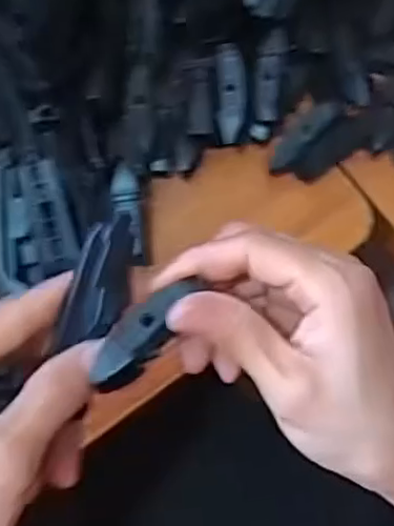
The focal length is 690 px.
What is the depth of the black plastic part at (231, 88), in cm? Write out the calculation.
Edge pixels: (230, 43), (232, 144)
True span ≈ 5.2 cm
Span in the image = √((232 - 230)² + (144 - 43)²) = 101 px
Depth = focal length · true span / span in the image = 690 · 5.2 / 101 = 35.5 cm
